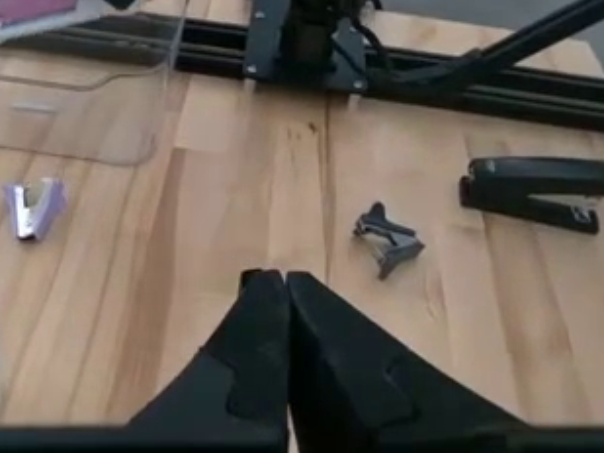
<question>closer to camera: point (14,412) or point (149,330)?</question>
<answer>point (14,412)</answer>
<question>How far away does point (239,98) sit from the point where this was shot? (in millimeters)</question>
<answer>625</answer>
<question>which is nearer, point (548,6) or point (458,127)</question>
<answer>point (458,127)</answer>
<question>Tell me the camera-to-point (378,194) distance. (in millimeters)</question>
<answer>569</answer>
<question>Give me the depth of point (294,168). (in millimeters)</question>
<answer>571</answer>
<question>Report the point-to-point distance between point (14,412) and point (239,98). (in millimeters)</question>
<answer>365</answer>
